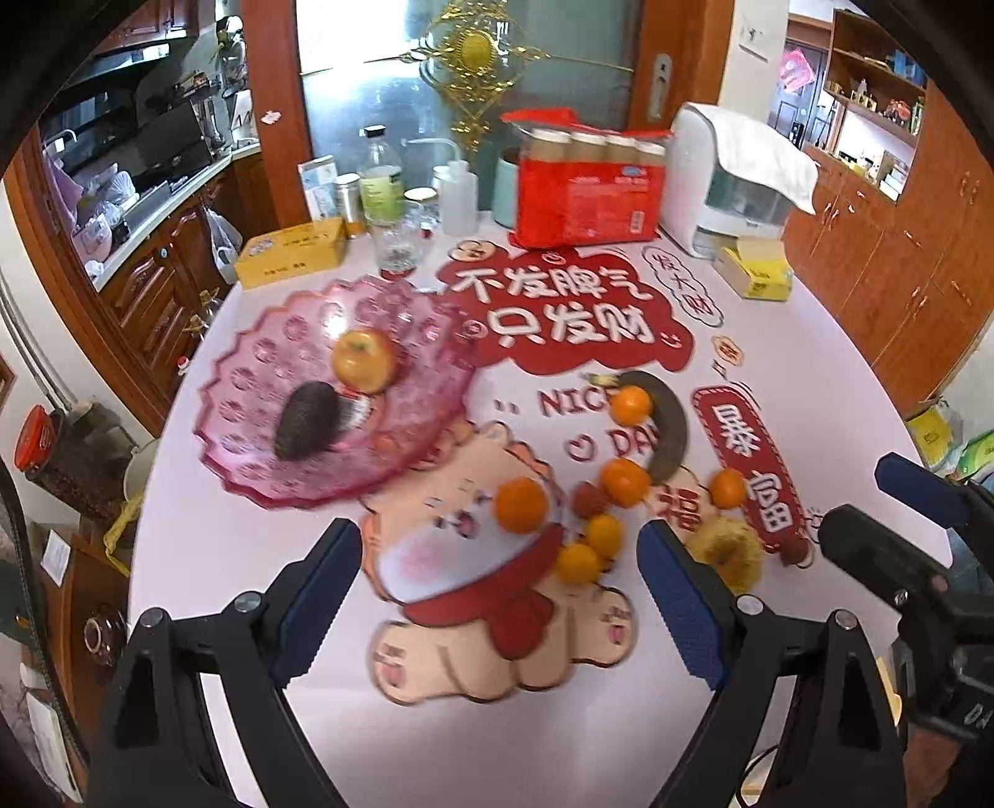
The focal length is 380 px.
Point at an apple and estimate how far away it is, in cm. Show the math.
Position in the image: (364, 361)
Opposite edges: (356, 392), (373, 329)
Apparent span = sqrt((373 - 356)^2 + (392 - 329)^2) = 65 px
Real span: about 6.3 cm
Distance from the camera = focal length * real span / apparent span = 380 * 6.3 / 65 = 36.8 cm
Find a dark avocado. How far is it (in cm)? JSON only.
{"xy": [308, 420], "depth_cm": 30.4}
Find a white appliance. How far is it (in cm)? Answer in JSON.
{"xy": [734, 181], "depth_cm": 45.7}
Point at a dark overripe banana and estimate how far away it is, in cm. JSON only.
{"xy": [668, 429], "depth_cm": 34.1}
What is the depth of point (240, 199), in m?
1.481
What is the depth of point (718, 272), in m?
0.577
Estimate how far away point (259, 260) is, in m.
0.483
